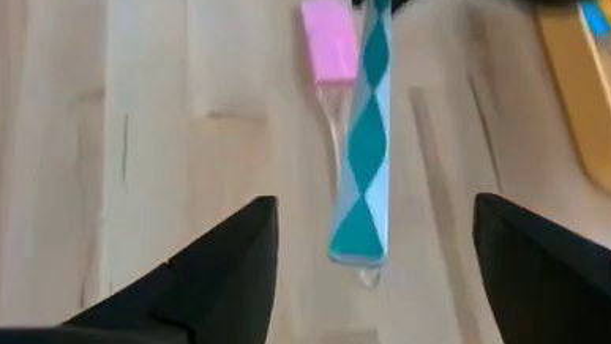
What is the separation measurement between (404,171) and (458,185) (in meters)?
0.033

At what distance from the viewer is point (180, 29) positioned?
0.312m

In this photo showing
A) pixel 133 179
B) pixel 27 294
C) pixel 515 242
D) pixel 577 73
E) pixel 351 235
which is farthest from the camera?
pixel 577 73

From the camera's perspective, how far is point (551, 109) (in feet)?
1.066

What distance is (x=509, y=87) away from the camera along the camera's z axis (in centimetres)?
32.7

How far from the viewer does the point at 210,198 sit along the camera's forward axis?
0.281 m

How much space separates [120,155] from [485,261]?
0.227 meters

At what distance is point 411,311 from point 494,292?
18.3 cm

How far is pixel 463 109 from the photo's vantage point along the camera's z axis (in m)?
0.317

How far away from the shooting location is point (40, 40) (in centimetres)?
29.9

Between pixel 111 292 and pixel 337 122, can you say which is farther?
pixel 337 122

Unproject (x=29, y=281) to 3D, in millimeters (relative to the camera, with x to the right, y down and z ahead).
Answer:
(-131, 52, 258)

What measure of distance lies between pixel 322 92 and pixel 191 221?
0.107 meters

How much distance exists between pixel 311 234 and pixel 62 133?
144mm

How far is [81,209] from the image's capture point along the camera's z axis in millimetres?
271

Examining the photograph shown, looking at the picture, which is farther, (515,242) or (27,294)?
(27,294)

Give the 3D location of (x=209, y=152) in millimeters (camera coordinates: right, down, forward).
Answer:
(-52, -11, 289)

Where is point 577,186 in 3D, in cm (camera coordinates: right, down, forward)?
(16.8, 0.9, 30.8)

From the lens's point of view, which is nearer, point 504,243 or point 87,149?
point 504,243

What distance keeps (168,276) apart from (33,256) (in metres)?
0.222

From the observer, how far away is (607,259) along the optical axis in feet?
0.245

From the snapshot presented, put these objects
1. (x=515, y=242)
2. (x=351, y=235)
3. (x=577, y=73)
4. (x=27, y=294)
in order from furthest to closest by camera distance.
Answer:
(x=577, y=73), (x=27, y=294), (x=351, y=235), (x=515, y=242)

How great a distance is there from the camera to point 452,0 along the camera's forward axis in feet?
1.133
